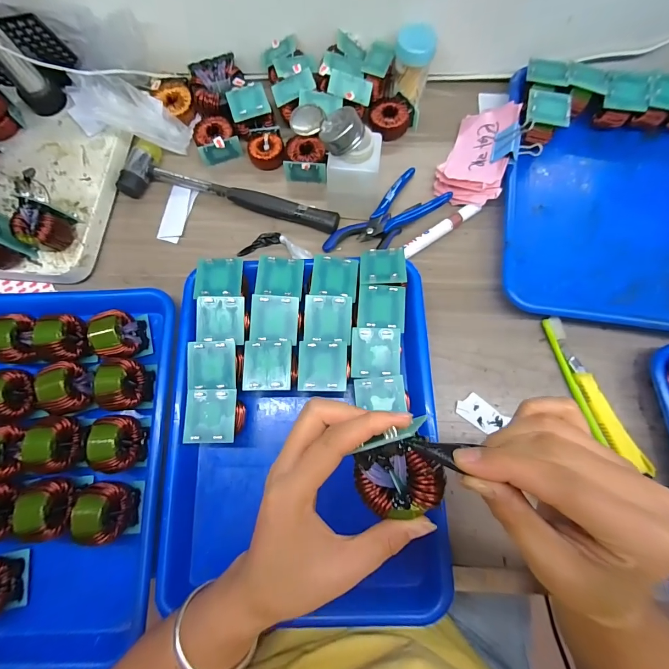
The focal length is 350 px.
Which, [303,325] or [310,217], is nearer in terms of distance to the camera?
[303,325]

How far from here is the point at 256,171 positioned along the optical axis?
44.9 centimetres

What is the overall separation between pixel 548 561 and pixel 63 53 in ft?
2.237

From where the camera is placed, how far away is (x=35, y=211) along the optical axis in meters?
0.352

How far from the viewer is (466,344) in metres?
0.378

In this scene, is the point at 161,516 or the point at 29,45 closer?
the point at 161,516

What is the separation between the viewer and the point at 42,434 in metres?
0.318

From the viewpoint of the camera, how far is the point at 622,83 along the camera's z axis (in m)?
0.410

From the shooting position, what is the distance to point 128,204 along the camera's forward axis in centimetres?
42.9

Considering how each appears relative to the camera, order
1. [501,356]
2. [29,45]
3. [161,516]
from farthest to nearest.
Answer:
[29,45]
[501,356]
[161,516]

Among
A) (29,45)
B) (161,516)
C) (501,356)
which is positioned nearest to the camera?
(161,516)

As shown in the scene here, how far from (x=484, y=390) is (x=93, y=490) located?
1.218ft

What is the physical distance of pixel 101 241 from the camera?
1.345 feet

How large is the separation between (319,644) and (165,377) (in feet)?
0.935

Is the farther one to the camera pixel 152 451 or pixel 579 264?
pixel 579 264

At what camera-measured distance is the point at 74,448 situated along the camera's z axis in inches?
13.20

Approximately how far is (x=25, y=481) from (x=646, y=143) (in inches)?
31.38

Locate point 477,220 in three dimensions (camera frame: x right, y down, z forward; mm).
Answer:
(168, -135, 411)

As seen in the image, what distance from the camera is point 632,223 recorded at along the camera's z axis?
42.1 cm

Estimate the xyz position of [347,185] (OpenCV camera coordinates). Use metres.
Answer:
(0.013, -0.154, 0.360)

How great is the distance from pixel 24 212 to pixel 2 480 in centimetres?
26.0

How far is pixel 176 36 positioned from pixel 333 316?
40.7cm

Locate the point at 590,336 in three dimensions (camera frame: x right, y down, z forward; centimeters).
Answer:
(27.5, 0.3, 37.4)
